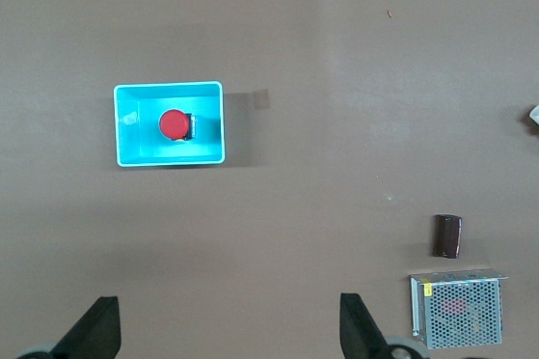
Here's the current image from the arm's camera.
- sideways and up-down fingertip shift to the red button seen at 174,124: 9.6 centimetres left, then 8.4 centimetres up
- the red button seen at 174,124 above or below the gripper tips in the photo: above
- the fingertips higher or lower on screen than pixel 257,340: higher
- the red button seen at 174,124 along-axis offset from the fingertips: 32.8 centimetres
